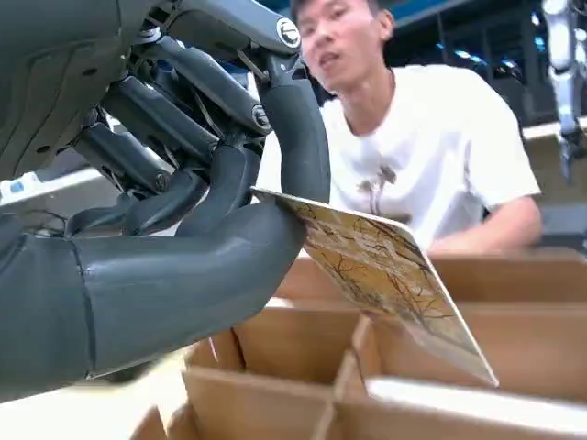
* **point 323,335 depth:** 21.8 cm
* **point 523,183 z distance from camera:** 66.8 cm
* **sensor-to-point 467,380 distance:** 18.1 cm
